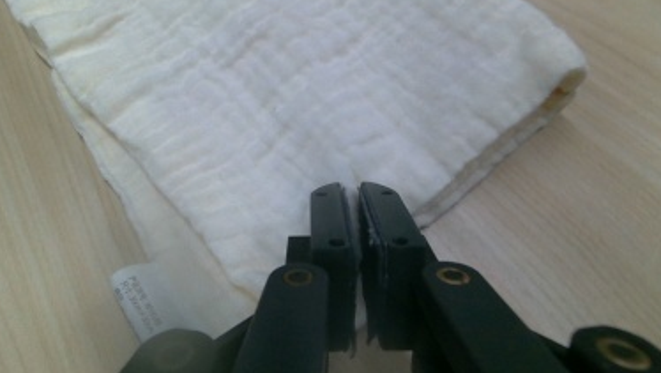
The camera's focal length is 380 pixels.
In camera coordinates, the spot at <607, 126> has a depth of 5 in.
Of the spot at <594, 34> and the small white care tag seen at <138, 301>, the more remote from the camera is the spot at <594, 34>.
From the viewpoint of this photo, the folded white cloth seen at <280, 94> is 5 in away.
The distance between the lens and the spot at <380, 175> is 4 in.
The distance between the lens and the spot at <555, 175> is 5 in.
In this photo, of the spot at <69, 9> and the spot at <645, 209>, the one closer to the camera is the spot at <645, 209>.
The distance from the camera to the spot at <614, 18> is 5 in.
